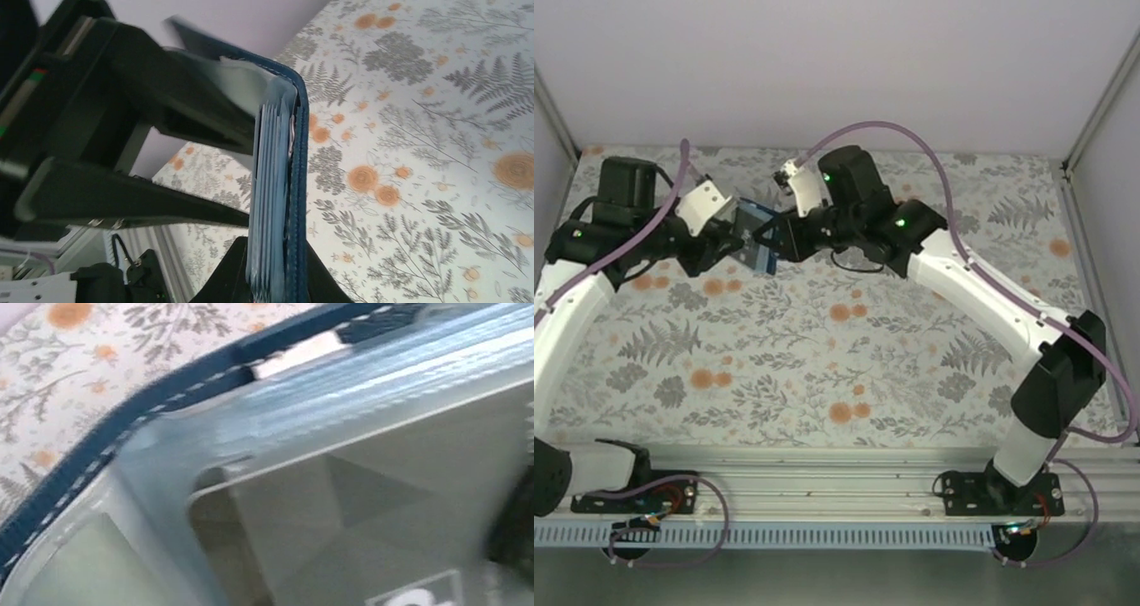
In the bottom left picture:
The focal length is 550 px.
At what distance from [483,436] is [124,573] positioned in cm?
5.3

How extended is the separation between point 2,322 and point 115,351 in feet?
0.39

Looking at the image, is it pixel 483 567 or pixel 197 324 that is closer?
pixel 483 567

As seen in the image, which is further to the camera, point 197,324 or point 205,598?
point 197,324

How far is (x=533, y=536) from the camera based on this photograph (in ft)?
0.25

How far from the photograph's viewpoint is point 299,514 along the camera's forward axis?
74mm

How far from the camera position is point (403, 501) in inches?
2.94

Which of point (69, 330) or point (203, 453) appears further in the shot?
point (69, 330)

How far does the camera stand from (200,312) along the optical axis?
0.54 m

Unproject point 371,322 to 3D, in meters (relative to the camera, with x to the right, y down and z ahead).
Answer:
(0.014, -0.017, 0.072)

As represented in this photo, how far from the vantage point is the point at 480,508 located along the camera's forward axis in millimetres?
78

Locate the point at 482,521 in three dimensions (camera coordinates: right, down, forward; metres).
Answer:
(0.032, 0.010, 0.079)

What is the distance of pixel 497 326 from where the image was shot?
7.0 cm

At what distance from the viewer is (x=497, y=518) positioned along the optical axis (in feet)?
0.26

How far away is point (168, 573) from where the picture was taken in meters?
0.08

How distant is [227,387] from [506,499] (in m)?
0.04

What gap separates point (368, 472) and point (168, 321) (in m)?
0.49

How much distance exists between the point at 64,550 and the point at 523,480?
0.06 metres

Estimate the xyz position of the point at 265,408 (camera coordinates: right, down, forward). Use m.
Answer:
(0.000, -0.006, 0.071)

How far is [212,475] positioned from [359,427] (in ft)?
0.06

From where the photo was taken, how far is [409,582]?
8.2 cm
